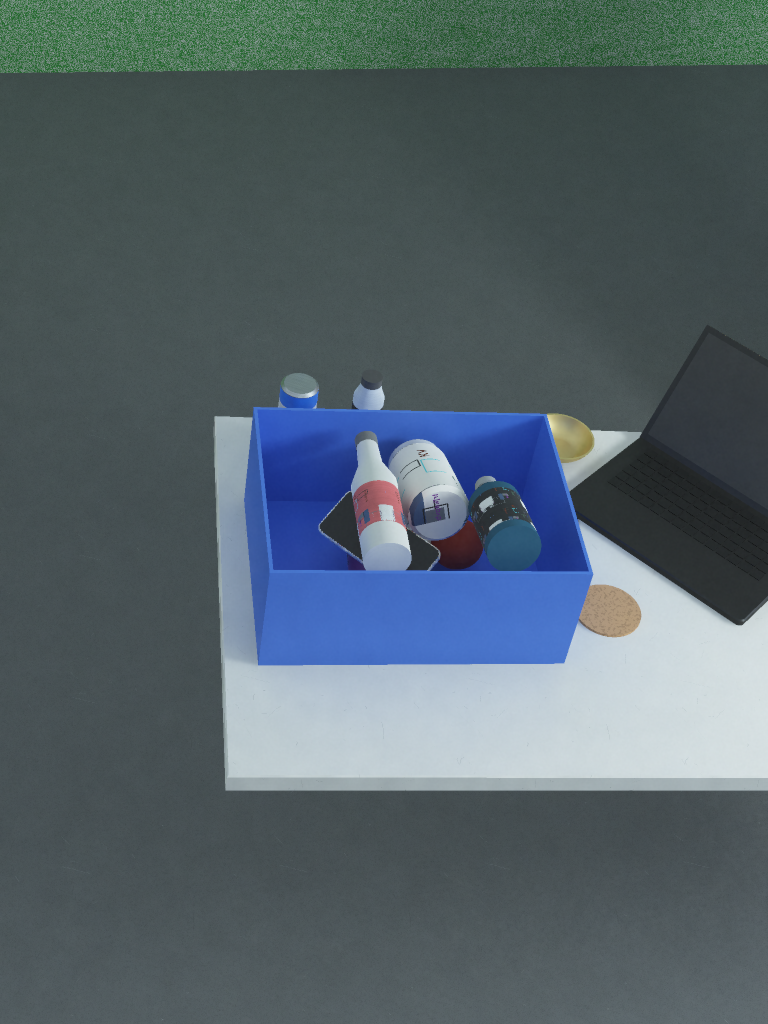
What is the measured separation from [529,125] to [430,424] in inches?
101.92

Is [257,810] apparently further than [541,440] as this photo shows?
Yes

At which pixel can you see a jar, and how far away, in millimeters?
[428, 490], 2039 millimeters

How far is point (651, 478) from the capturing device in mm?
2355

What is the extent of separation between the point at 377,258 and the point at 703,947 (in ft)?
6.412

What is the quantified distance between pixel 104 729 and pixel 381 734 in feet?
3.275

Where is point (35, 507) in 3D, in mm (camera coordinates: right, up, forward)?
(-695, 9, 3192)

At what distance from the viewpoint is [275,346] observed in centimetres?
366.2

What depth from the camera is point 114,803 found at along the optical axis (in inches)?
106.95

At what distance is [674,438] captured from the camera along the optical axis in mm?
2396

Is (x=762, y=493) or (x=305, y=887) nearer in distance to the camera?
(x=762, y=493)

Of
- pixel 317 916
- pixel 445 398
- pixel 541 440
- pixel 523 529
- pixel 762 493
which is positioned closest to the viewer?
pixel 523 529

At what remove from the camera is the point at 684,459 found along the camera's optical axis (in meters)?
2.389

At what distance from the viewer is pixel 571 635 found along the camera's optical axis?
204.8 cm

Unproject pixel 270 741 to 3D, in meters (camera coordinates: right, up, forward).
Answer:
(-0.137, -0.277, 1.932)

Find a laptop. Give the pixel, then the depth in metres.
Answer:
(696, 481), 2.363 metres

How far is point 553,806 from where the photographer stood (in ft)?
9.306

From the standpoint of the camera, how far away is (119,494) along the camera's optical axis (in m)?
3.250

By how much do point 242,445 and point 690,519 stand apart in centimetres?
65.4
